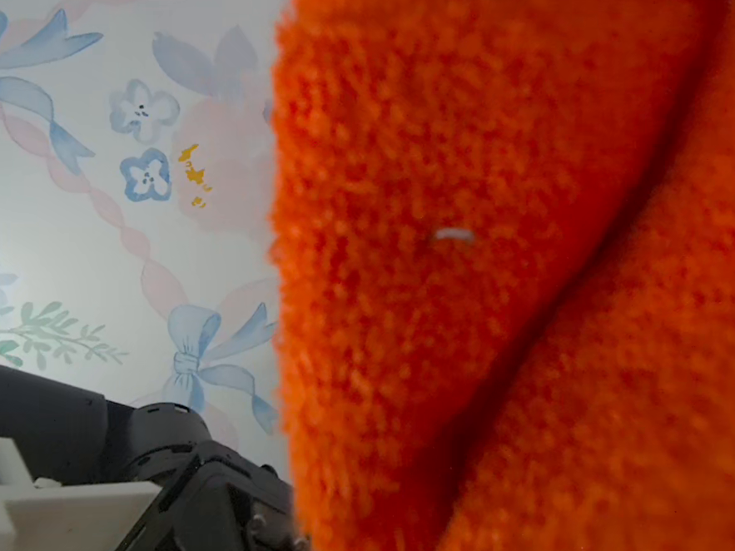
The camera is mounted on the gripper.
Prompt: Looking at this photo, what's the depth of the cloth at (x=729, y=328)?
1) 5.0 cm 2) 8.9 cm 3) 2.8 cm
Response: 1)

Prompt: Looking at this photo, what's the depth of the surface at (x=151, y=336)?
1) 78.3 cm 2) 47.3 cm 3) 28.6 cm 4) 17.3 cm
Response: 1)

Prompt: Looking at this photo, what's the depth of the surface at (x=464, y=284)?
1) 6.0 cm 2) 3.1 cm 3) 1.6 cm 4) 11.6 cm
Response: 1)

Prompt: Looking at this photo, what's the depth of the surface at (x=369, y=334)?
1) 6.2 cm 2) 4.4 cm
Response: 1)

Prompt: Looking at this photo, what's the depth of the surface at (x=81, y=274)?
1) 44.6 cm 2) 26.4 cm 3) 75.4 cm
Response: 3)

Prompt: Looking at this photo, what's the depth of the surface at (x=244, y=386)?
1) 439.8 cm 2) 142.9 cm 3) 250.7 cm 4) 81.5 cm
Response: 4)

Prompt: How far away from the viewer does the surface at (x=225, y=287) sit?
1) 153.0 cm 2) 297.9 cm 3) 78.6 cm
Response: 3)

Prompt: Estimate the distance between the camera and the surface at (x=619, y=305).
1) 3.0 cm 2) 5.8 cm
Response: 2)

